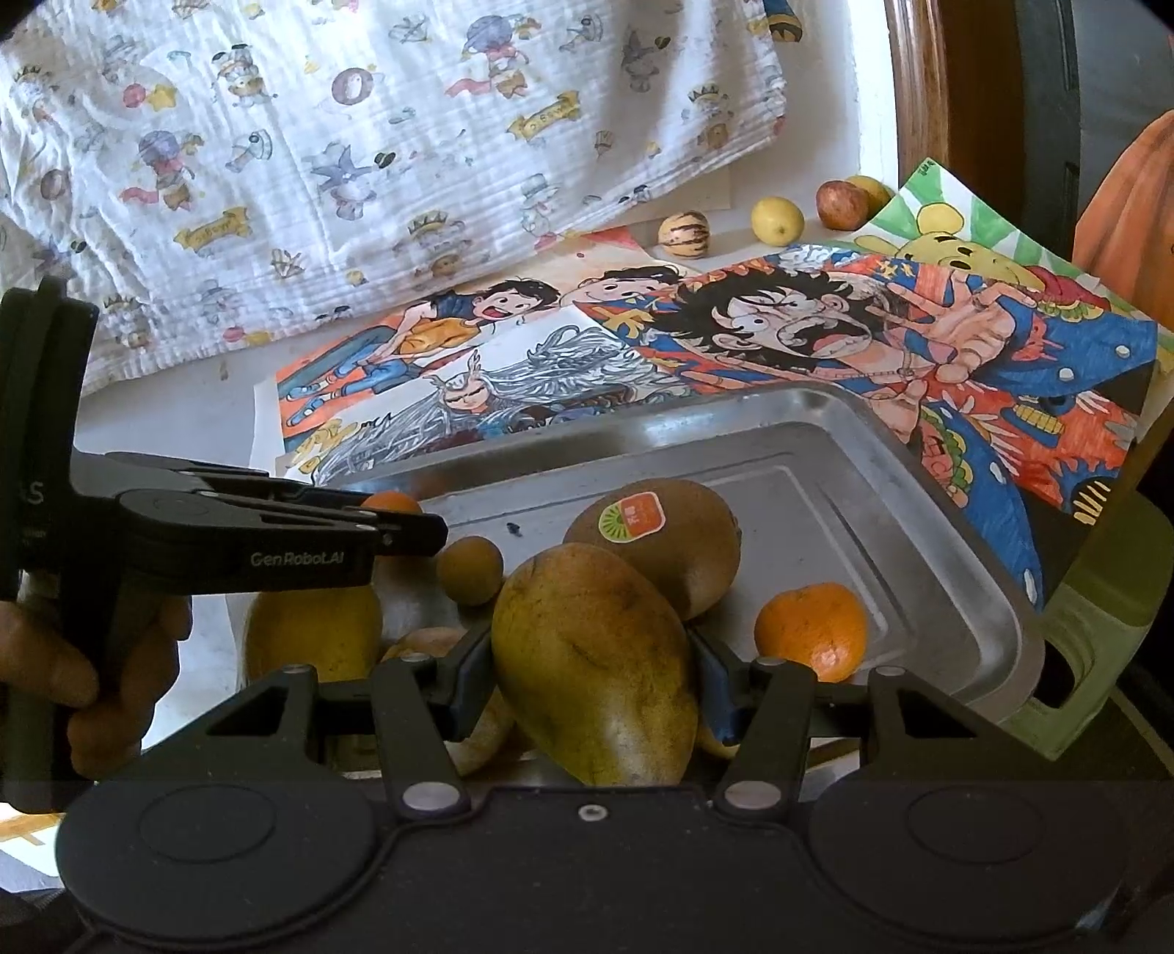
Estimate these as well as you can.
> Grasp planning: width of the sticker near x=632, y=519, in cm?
It's about 2 cm across.
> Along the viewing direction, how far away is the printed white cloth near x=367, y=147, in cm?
36 cm from the camera.
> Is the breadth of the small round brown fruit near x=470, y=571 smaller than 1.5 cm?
nope
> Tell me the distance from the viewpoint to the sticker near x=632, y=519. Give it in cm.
It's 17 cm away.
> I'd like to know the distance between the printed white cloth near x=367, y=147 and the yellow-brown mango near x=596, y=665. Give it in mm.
~461 mm
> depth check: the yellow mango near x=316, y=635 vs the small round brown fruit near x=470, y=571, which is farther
The small round brown fruit is farther.
